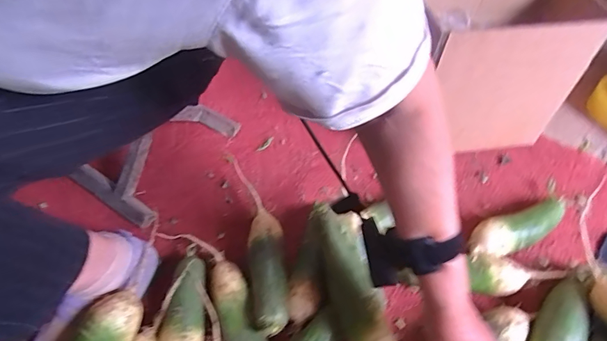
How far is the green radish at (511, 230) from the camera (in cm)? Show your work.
Opposite edges: (467, 245), (565, 212)
True size ≈ 16.1 cm
Apparent size = √((565 − 467)² + (245 − 212)²) = 103 px
Focal length ≈ 420 px
Depth = focal length × true size ÷ apparent size = 420 × 16.1 ÷ 103 = 65.7 cm
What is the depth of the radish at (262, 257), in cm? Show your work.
Opposite edges: (239, 165), (264, 335)
True size ≈ 26.3 cm
Apparent size = √((264 − 239)² + (335 − 165)²) = 172 px
Depth = focal length × true size ÷ apparent size = 420 × 26.3 ÷ 172 = 64.2 cm
